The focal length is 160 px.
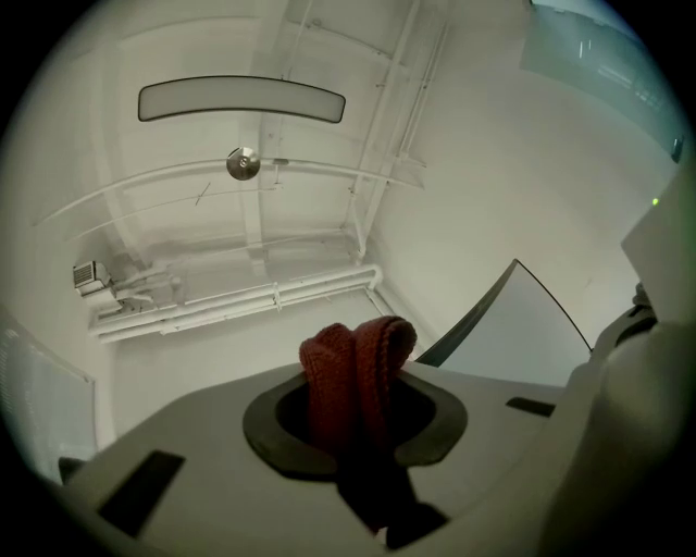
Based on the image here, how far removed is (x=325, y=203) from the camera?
2.063 meters

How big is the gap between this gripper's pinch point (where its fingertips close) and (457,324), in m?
0.177

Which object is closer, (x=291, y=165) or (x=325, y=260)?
(x=291, y=165)

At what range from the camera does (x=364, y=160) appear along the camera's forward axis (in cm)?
171.0

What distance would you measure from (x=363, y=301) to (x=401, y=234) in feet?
3.502

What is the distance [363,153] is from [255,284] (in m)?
2.071

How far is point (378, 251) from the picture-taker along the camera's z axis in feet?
8.654

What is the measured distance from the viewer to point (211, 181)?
1223 mm

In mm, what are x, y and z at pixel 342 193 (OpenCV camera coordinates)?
(-102, -1114, 2055)

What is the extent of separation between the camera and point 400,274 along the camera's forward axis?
2.341 meters

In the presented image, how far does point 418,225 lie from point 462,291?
0.942 metres

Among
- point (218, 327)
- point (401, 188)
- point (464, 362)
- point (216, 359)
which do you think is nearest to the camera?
point (464, 362)

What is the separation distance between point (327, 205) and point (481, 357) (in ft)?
7.374

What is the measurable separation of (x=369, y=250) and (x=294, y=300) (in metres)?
1.649

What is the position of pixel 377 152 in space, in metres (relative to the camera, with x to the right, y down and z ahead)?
(0.342, -1.502, 1.708)

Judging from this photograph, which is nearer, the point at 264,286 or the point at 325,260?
the point at 264,286

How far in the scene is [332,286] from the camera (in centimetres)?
188.0

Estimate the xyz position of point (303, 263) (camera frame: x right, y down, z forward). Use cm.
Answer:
(-66.2, -18.5, 232.8)

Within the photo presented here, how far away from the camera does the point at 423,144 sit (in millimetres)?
1537

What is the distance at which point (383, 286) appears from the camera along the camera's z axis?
251.0 cm

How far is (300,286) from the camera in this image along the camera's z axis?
62.70 inches

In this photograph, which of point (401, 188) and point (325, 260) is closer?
point (401, 188)

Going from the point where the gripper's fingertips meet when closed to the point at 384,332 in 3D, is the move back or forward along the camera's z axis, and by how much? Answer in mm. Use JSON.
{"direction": "back", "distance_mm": 33}

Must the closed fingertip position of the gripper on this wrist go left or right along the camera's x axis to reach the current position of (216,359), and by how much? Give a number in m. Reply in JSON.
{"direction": "left", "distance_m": 1.291}

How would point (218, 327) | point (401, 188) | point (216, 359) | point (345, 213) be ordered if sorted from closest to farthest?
point (216, 359)
point (218, 327)
point (401, 188)
point (345, 213)

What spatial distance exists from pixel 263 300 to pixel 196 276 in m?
1.169

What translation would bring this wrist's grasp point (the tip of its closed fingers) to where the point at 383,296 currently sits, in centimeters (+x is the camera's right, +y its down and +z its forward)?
(48.6, 24.0, 226.5)
